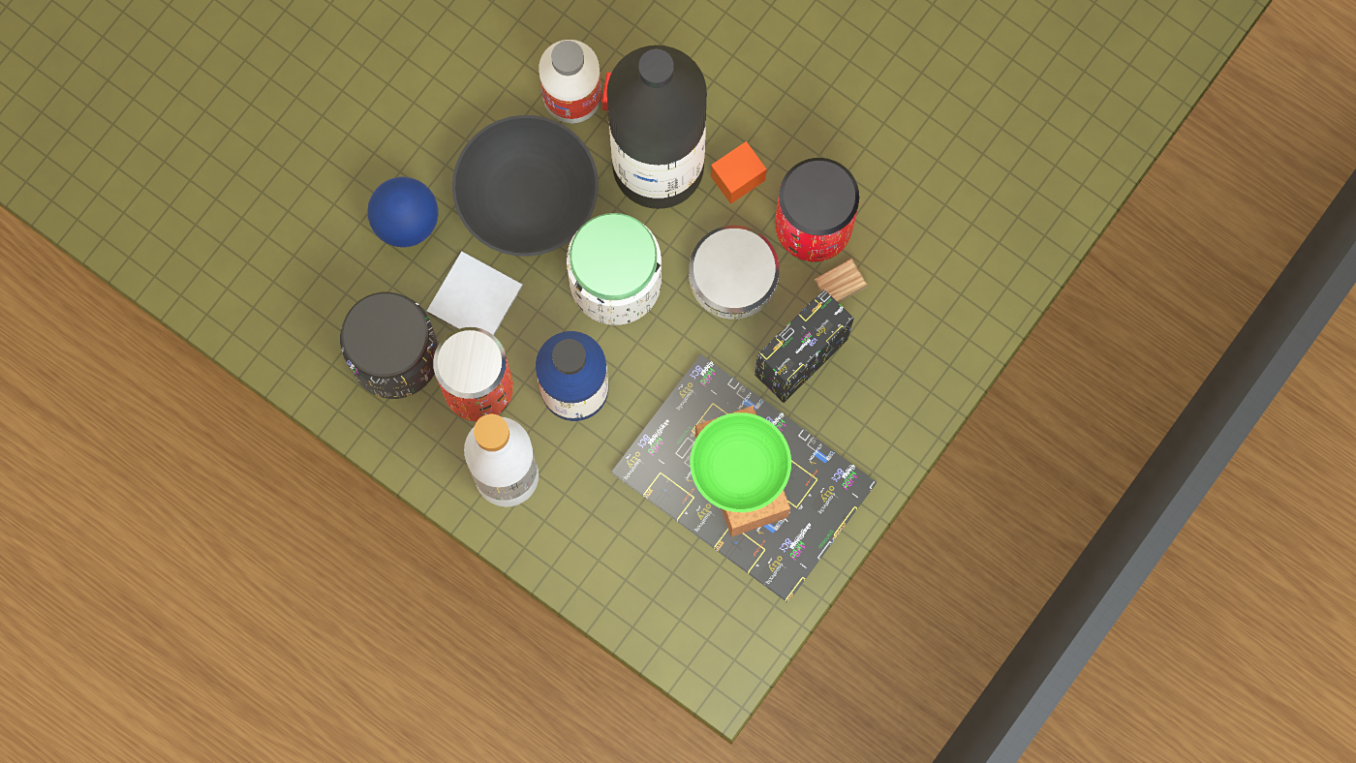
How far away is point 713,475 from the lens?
8.564 feet

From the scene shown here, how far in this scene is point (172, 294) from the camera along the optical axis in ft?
8.913

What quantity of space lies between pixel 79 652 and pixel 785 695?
2.764 ft

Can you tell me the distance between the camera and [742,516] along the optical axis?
260.8 centimetres

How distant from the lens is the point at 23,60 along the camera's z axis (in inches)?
108.74

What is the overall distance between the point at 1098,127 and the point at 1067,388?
77.1 centimetres

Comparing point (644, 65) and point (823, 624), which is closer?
point (644, 65)

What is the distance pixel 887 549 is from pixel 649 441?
821mm

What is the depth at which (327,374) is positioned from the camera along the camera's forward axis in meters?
2.702

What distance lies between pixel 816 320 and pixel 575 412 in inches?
9.40

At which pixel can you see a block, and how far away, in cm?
(842, 281), 270.2 cm

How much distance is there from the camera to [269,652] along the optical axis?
3412 mm

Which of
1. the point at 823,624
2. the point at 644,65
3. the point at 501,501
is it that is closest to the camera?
the point at 644,65

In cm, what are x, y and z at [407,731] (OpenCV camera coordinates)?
(-32.1, 41.5, 339.4)

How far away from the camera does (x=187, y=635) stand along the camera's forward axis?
3.416 meters

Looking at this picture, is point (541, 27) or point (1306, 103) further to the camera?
point (1306, 103)

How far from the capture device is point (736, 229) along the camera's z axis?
2.693m

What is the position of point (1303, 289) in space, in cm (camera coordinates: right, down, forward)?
(59.3, -8.8, 271.6)
